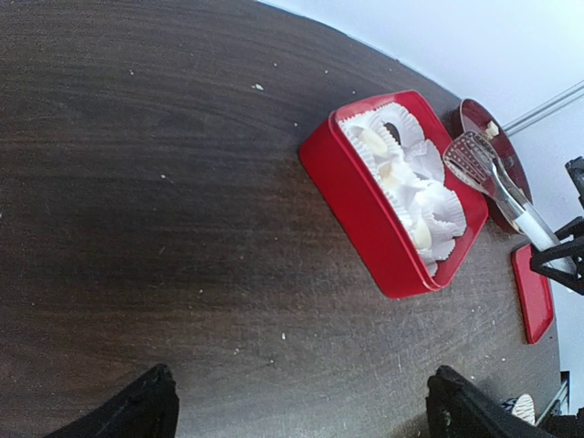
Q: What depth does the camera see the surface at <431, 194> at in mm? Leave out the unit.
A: 340
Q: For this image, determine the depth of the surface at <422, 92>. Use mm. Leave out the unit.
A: 473
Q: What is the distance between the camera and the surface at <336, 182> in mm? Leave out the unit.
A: 264
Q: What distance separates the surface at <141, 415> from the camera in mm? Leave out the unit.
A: 70
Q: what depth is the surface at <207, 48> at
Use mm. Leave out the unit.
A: 272
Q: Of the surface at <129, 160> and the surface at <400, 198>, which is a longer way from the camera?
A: surface at <400, 198>
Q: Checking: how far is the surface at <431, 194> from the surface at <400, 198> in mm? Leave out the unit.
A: 55
